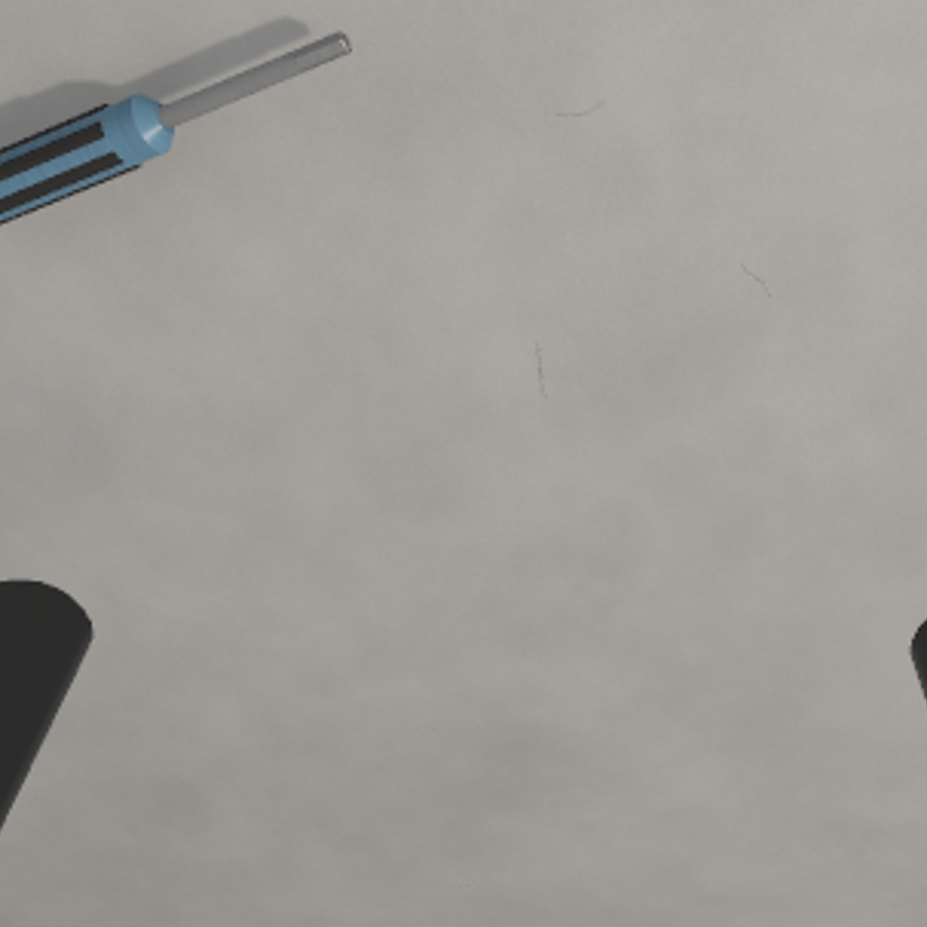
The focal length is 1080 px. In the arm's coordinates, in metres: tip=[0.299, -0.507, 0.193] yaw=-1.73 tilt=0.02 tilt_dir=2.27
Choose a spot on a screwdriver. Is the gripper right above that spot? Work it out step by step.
Screwdriver: at (96, 145)
Going straight down, the gripper lands at: (542, 155)
Gap right in the picture: about -0.086 m
Gap up in the picture: about 0.005 m
Picture right, in the arm's axes = (cos(yaw), sin(yaw)) = (cos(-1.73), sin(-1.73)) = (-0.159, -0.987)
Picture up, in the arm's axes = (-sin(yaw), cos(yaw)) = (0.987, -0.159)
Move = gap right * picture right + gap up * picture up = -0.086 * (-0.159, -0.987) + 0.005 * (0.987, -0.159) = (0.019, 0.084) m
Goal = tip + move = (0.299, -0.507) + (0.019, 0.084) = (0.318, -0.423) m
Distance to move = sqrt(0.019^2 + 0.084^2) = 0.086 m
Lined up (within 0.02 m)? 0.086 >= 0.02, so no
